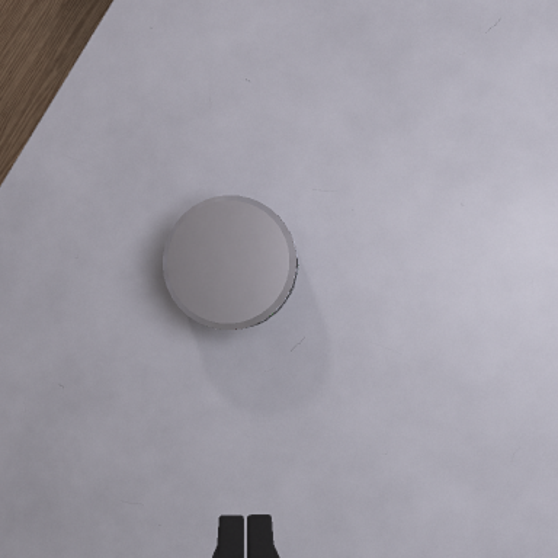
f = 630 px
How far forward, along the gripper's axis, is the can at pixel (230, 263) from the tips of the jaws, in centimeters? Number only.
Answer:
26.4
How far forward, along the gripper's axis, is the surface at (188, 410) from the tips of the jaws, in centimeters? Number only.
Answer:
27.6
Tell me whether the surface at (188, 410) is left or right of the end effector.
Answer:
left
